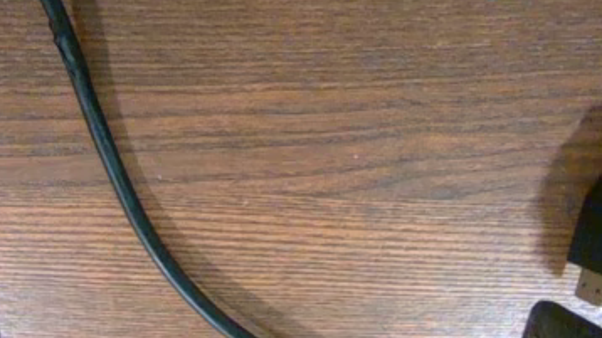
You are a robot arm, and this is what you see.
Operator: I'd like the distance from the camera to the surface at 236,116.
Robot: Estimated at 17.1 cm.
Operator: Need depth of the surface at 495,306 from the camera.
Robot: Approximately 18.5 cm.
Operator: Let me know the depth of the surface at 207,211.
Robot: Close to 17.5 cm.
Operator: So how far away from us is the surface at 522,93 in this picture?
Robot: The depth is 17.5 cm.
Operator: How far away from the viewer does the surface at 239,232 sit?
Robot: It's roughly 17.6 cm from the lens.
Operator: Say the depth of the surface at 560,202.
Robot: Somewhere near 18.1 cm.
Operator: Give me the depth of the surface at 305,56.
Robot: 17.0 cm from the camera.
